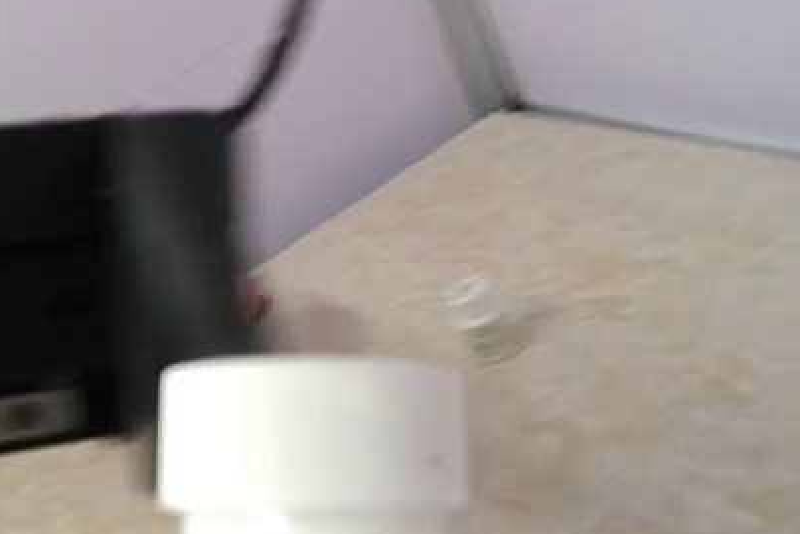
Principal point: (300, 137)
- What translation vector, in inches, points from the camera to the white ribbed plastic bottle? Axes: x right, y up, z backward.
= (0.1, -1.0, -3.1)
